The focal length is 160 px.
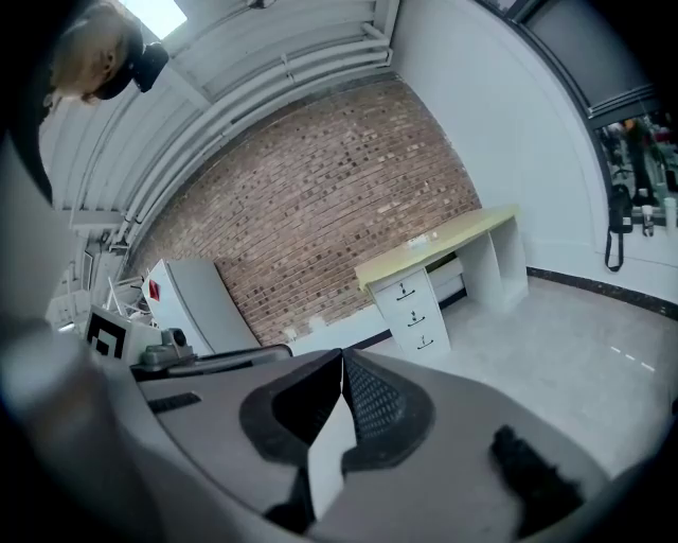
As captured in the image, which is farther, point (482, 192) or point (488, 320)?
point (482, 192)

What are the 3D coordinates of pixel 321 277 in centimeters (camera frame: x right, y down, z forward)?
(-18.9, 4.3, 143.6)

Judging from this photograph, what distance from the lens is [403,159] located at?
48.92 inches

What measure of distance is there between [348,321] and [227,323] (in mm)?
1145

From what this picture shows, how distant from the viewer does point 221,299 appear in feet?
4.356

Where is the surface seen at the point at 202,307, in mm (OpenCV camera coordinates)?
(-1182, 292, 1093)

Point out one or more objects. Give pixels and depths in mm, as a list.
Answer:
- grey cabinet [201, 301]: 1101 mm

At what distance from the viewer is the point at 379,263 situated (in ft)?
3.537

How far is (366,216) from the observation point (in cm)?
134.0

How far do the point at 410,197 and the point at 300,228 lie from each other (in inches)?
40.30

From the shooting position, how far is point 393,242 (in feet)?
4.489

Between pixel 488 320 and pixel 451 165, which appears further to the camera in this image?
pixel 451 165

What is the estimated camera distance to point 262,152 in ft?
4.102

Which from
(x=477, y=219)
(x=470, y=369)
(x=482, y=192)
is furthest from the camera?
(x=482, y=192)

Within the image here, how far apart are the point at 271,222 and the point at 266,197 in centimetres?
24.1

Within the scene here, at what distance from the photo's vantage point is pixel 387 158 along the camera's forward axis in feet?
4.089

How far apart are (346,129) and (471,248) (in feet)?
4.905

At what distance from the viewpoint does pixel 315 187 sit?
1306 mm
